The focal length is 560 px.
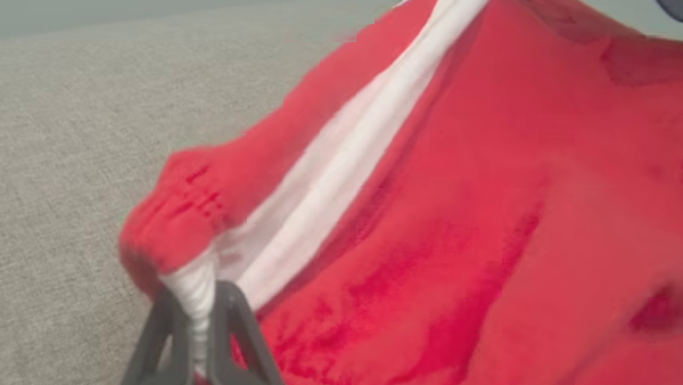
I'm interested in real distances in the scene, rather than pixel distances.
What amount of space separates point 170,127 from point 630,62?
195 millimetres

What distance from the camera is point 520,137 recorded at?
228 mm

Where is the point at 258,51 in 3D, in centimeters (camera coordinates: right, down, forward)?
(-4.6, -7.8, 31.7)

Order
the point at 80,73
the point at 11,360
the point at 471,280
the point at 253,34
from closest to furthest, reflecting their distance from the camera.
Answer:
the point at 11,360
the point at 471,280
the point at 80,73
the point at 253,34

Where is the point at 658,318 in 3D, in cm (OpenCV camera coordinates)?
(8.2, 3.4, 16.5)

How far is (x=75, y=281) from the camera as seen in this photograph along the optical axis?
0.15 m

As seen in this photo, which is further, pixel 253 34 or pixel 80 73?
pixel 253 34

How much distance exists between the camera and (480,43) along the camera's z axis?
0.27 metres

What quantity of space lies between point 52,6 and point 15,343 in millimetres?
549

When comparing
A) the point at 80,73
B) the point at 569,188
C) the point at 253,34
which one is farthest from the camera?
the point at 253,34

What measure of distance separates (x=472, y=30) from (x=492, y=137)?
0.241ft

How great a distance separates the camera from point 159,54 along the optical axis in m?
0.30

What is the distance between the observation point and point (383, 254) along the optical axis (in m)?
0.15

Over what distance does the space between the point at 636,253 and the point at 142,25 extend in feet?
0.94

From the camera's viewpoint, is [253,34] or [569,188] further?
[253,34]

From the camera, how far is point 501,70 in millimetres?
261

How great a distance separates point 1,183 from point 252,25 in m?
0.21

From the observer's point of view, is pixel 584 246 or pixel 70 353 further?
pixel 584 246

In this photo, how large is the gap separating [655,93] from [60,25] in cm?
55.6

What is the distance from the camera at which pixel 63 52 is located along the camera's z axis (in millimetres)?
286

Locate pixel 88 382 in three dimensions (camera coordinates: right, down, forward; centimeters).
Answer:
(-6.2, 4.7, 12.7)

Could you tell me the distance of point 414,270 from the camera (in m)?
0.15

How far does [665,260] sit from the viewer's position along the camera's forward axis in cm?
17.3
